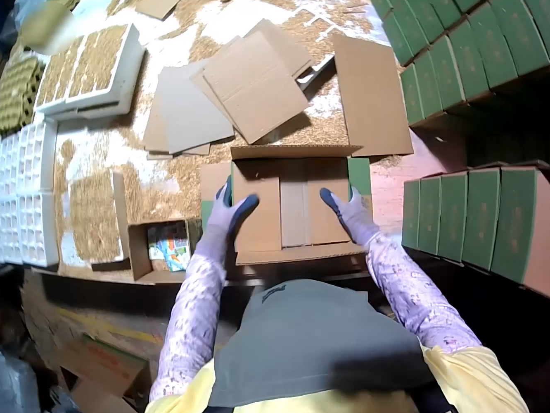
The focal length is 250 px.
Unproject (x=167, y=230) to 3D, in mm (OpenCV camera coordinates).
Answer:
(-279, 62, 615)

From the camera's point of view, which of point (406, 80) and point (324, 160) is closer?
point (324, 160)

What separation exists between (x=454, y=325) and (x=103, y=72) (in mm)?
900

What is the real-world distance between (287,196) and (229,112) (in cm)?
27.7

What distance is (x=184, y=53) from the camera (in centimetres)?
64.0

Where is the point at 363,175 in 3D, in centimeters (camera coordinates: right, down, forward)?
(23.0, -8.1, 63.2)

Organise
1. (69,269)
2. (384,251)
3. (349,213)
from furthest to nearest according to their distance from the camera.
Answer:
(69,269)
(349,213)
(384,251)

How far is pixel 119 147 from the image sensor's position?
63.3 cm

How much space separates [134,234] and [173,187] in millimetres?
173

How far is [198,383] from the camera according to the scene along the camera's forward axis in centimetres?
25.1

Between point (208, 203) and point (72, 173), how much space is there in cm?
50.6

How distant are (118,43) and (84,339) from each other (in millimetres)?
1867

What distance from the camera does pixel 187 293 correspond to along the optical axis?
397 millimetres

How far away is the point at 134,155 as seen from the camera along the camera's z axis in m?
0.64

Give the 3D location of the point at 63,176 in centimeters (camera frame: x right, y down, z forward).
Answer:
(-69.4, -10.0, 60.6)

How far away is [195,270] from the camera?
0.42m

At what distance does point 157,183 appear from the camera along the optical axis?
64.1cm

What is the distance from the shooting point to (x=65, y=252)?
0.61 m

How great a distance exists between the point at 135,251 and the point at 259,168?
0.35 metres

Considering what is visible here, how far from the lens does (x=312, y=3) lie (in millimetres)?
660

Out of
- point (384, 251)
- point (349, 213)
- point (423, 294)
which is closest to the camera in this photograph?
point (423, 294)

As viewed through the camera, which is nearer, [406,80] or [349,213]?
[349,213]
